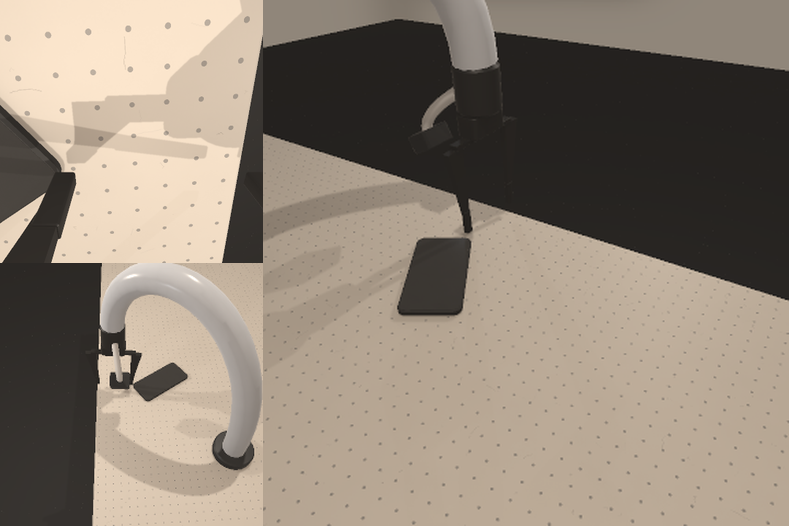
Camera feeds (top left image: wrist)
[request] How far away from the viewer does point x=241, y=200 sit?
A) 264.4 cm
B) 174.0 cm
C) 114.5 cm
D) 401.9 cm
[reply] C) 114.5 cm
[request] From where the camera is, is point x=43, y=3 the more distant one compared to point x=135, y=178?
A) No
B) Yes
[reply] A) No
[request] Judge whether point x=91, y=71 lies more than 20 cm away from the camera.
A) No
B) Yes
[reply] A) No
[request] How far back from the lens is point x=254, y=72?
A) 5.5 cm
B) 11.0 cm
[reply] B) 11.0 cm
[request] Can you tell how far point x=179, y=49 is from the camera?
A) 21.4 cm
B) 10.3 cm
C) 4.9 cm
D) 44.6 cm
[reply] B) 10.3 cm
